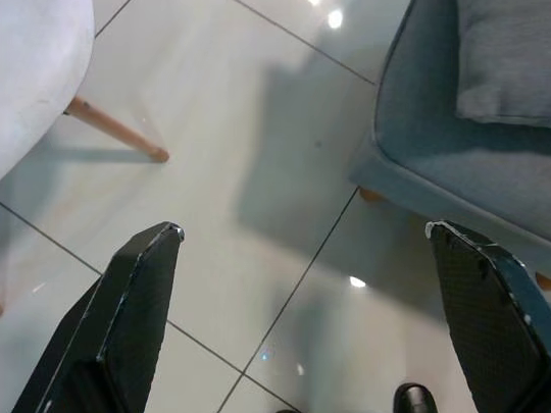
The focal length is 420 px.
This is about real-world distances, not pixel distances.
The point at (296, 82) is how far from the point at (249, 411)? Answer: It's about 57.8 centimetres.
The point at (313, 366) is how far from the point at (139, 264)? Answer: It's about 64.0 centimetres.
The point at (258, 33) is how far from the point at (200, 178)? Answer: It's about 31.2 centimetres.
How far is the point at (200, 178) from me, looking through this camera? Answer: Looks like 73.7 centimetres.
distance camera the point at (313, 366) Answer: It's roughly 66.9 centimetres from the lens.
